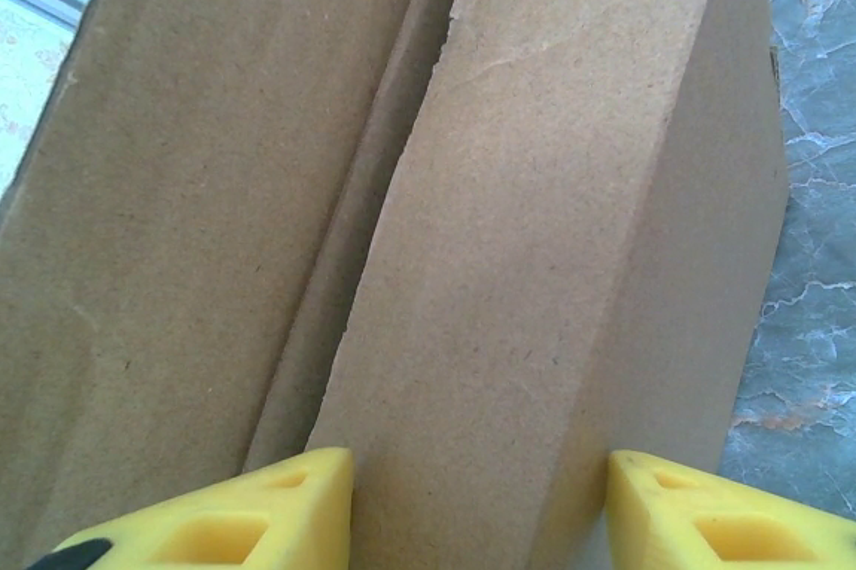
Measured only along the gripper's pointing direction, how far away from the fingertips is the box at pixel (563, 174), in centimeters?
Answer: Still 1.1 centimeters.
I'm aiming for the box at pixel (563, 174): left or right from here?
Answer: For the box at pixel (563, 174), it's right.
